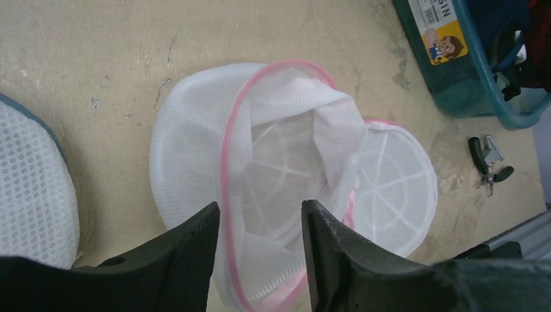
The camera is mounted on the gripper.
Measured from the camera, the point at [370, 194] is 12.3 inches away.
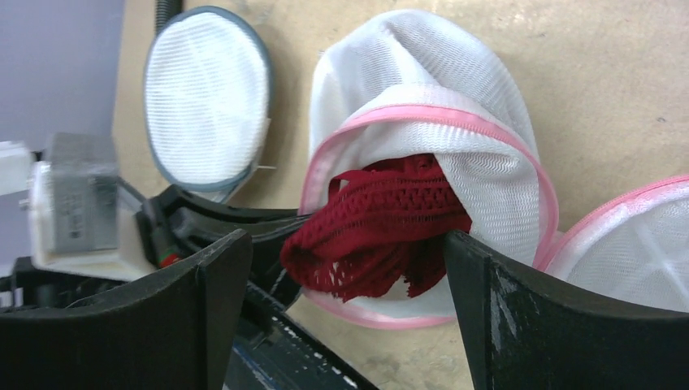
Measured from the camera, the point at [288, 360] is 12.4 inches away.
